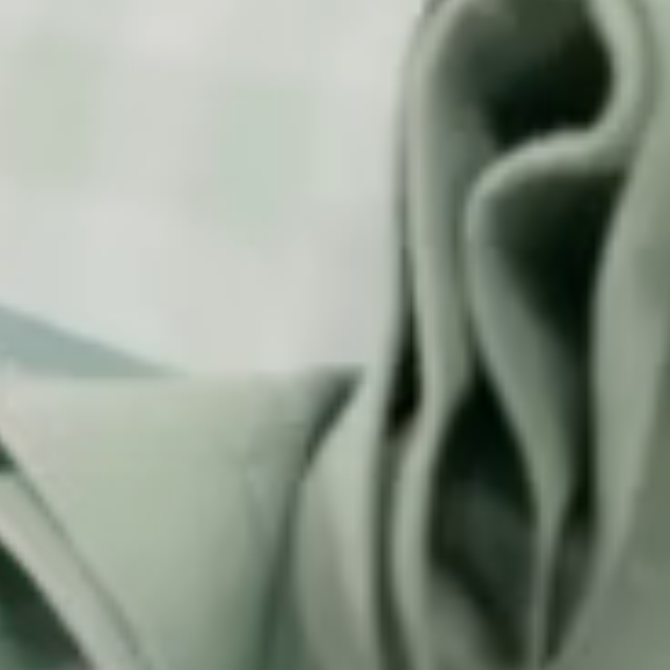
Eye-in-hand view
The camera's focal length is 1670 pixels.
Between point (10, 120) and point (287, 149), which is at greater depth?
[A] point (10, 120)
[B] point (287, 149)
A
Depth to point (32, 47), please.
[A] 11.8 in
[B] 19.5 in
B
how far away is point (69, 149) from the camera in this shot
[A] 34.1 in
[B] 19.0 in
B
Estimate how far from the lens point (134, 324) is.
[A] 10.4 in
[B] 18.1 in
B
